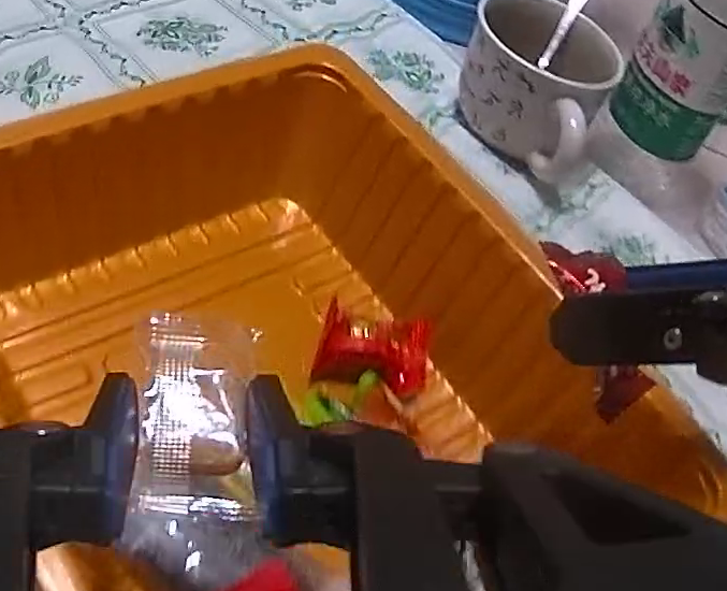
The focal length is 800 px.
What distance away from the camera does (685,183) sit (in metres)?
0.477

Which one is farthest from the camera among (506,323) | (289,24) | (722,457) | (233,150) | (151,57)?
(289,24)

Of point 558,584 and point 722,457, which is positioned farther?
point 722,457

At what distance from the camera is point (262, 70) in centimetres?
32.9

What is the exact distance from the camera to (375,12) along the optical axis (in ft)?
1.620

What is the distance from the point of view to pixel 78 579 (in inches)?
7.32

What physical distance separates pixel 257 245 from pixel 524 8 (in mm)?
216

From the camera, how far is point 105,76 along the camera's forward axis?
39.3 cm

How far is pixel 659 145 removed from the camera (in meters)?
0.417

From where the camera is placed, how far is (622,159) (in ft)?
1.438

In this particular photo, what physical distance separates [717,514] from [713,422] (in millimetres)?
116

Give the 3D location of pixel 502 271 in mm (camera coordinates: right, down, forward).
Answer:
(54, -9, 307)

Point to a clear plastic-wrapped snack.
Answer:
(192,432)

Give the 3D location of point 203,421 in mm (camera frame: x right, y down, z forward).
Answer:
(-29, 23, 144)

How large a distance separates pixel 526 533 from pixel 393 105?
0.275 m

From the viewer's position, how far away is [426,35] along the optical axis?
49.0cm

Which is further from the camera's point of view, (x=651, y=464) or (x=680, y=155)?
(x=680, y=155)

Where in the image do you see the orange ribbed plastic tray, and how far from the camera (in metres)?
(4,206), 0.275 metres

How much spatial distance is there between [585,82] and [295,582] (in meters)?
0.328
